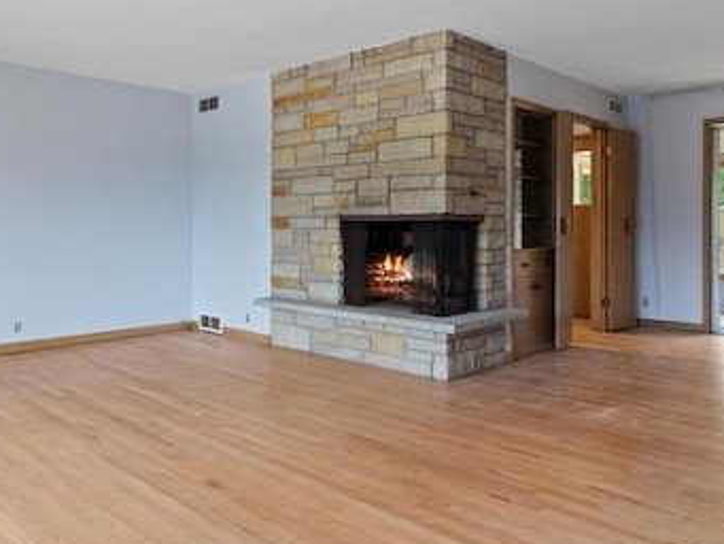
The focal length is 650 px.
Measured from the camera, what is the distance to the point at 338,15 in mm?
4440

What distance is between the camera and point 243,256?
658 cm

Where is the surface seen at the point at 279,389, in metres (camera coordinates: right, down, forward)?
(-0.59, 0.82, 4.55)

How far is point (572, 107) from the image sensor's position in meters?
6.54

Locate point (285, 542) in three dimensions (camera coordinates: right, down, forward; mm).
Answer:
(-286, 980, 2399)

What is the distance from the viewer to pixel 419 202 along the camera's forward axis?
5.01 m

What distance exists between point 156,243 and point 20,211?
4.74 feet

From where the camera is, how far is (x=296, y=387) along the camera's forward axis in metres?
4.62

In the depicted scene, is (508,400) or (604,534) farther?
(508,400)

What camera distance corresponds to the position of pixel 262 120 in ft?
20.8

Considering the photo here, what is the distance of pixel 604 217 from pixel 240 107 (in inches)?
160

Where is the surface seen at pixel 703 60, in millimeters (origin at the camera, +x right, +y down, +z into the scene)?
(2992, -1874, 5912)

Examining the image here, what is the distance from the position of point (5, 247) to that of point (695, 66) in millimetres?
6501

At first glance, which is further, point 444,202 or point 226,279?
point 226,279

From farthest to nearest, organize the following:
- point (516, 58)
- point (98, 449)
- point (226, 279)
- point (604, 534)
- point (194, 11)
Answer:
point (226, 279) > point (516, 58) > point (194, 11) > point (98, 449) > point (604, 534)

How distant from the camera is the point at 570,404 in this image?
14.2 ft

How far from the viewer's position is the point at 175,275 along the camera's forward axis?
22.9 feet

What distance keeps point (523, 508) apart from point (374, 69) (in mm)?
3674

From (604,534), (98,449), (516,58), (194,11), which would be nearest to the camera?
(604,534)

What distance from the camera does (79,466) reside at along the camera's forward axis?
10.0ft

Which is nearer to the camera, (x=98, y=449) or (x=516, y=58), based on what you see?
(x=98, y=449)

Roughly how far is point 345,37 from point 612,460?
3460mm

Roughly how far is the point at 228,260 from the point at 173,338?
98 cm
